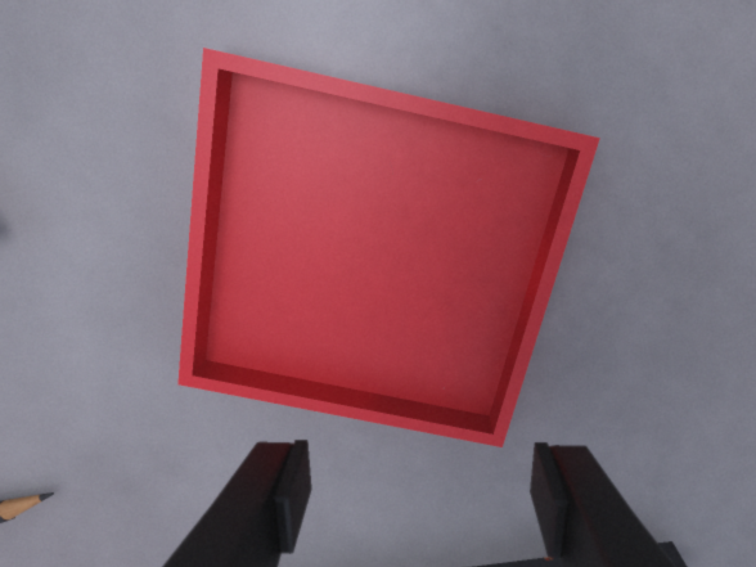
<question>The tray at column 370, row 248, the point at column 421, row 444: which is nearer to the fingertips?</question>
<answer>The tray</answer>
<question>alignment move for the point at column 401, row 176? Round it.</question>
<answer>Left 0.01 m, then up 0.03 m</answer>
<question>Compute the distance along the gripper's forward axis from the finger tips to the point at column 401, row 176. Round it.</question>
<answer>0.11 m</answer>
